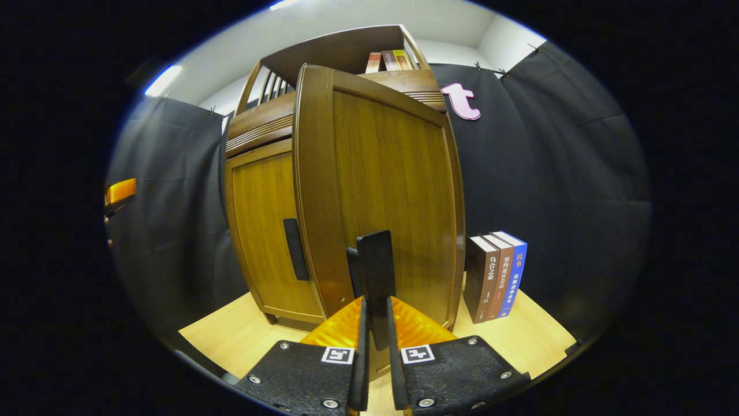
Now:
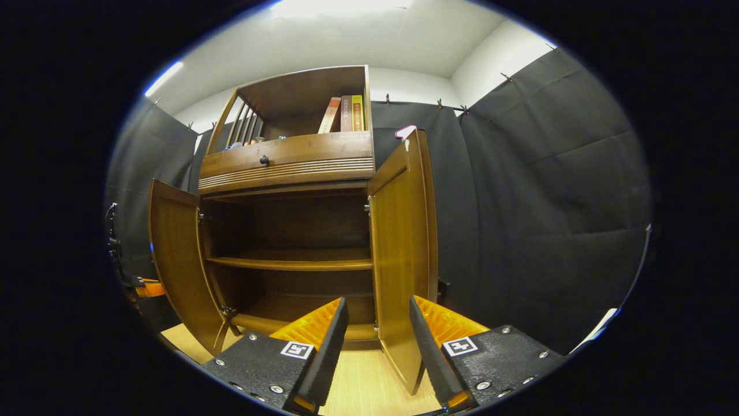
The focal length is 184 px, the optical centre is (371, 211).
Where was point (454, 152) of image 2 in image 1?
[504, 111]
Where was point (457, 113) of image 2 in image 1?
[497, 75]
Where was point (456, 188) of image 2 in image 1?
[512, 149]
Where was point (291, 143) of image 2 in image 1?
hidden
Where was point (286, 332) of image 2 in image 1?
on the gripper
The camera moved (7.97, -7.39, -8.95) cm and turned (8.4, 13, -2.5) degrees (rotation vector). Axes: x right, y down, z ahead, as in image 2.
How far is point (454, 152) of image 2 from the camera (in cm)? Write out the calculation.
In image 1: (504, 111)
Lens distortion: too large to triangulate
Depth by eye ≈ 105.9 cm
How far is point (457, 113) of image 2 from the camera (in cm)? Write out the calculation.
In image 1: (497, 75)
Lens distortion: too large to triangulate
Depth by eye ≈ 118.0 cm
